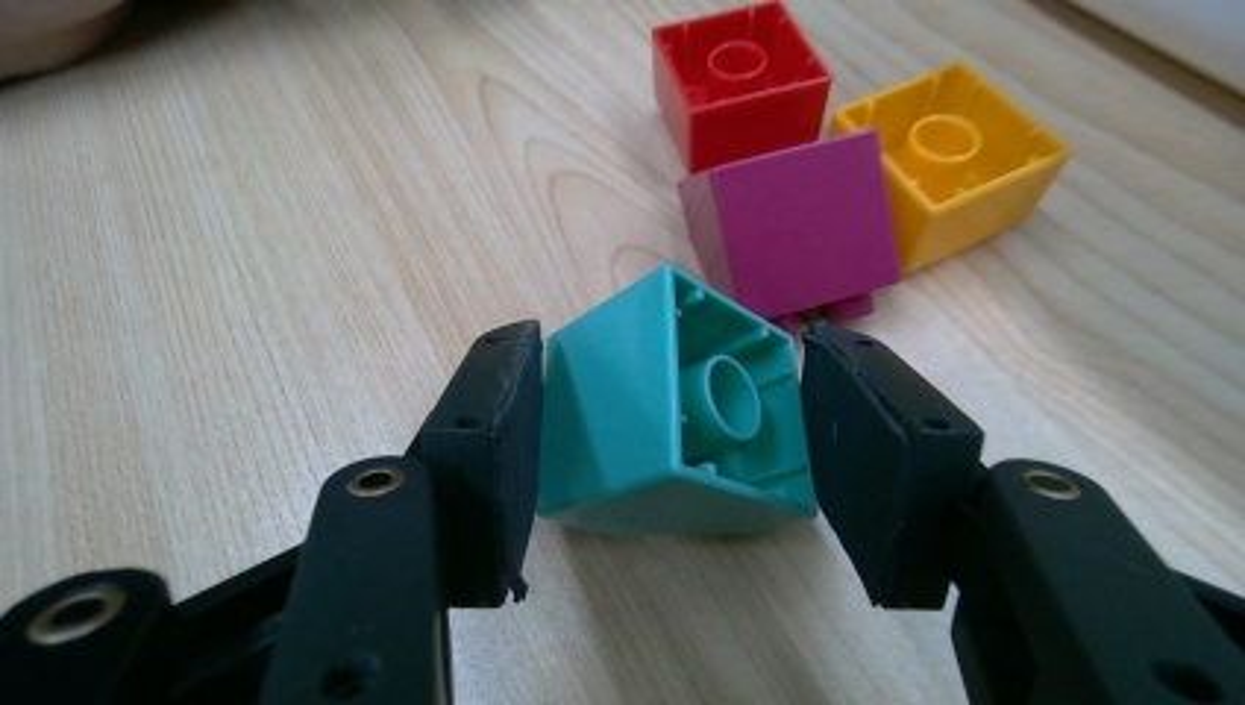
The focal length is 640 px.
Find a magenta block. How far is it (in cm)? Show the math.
Location: (785, 210)
Edges: (775, 154), (812, 309)
Size in the image = sqrt((812 - 775)^2 + (309 - 154)^2) = 159 px
Physical size: about 2.8 cm
Depth = focal length * physical size / size in the image = 640 * 2.8 / 159 = 11.3 cm
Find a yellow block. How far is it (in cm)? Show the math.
Location: (973, 160)
Edges: (920, 78), (997, 230)
Size in the image = sqrt((997 - 920)^2 + (230 - 78)^2) = 170 px
Physical size: about 3.5 cm
Depth = focal length * physical size / size in the image = 640 * 3.5 / 170 = 13.2 cm
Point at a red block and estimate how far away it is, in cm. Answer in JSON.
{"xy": [741, 74], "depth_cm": 14.8}
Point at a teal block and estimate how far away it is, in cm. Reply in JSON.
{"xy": [670, 442], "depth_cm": 7.3}
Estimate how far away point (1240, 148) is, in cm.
14.3
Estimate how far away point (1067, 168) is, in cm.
14.5
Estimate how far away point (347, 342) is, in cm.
13.9
